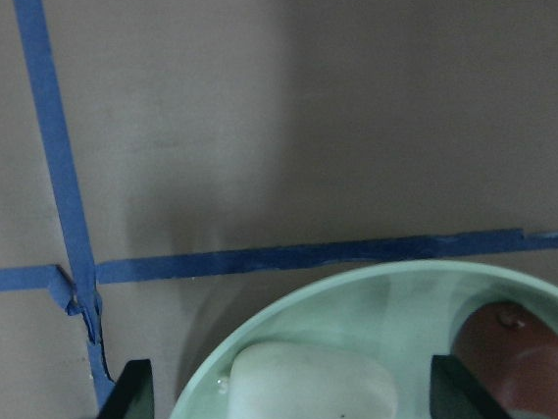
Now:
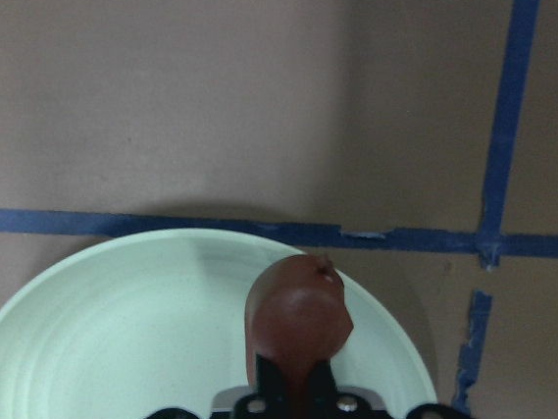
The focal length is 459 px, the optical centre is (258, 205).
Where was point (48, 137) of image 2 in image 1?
[211, 177]
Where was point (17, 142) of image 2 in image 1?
[178, 186]
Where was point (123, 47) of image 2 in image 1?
[287, 71]
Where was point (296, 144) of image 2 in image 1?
[478, 150]
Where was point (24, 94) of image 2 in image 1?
[183, 136]
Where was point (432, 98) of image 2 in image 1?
out of view
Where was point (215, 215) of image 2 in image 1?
[391, 235]
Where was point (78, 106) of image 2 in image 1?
[242, 140]
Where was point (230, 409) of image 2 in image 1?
on the gripper
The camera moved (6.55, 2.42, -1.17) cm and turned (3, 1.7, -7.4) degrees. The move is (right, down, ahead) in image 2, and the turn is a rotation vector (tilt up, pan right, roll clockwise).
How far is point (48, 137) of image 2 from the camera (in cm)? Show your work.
In image 1: (211, 177)
Lens distortion: small
Without the rotation = (211, 177) rotated by (-3, -1.7, 7.4) degrees = (200, 194)
Parallax in x = 200 - 48 = 152 px
Pixels from centre = 200 - 258 = -58 px
Depth = (focal length * move right - pixels from centre * move ahead) / parallax = (459 * 6.55 - (-58) * (-1.17)) / 152 = (3006.45 - 67.86) / 152 = 2938.59 / 152 = 19.3 cm
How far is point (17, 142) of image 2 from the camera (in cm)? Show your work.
In image 1: (178, 186)
Lens distortion: small
Without the rotation = (178, 186) rotated by (-3, -1.7, 7.4) degrees = (166, 199)
Parallax in x = 166 - 17 = 149 px
Pixels from centre = 166 - 258 = -92 px
Depth = (focal length * move right - pixels from centre * move ahead) / parallax = (459 * 6.55 - (-92) * (-1.17)) / 149 = (3006.45 - 107.64) / 149 = 2898.81 / 149 = 19.5 cm
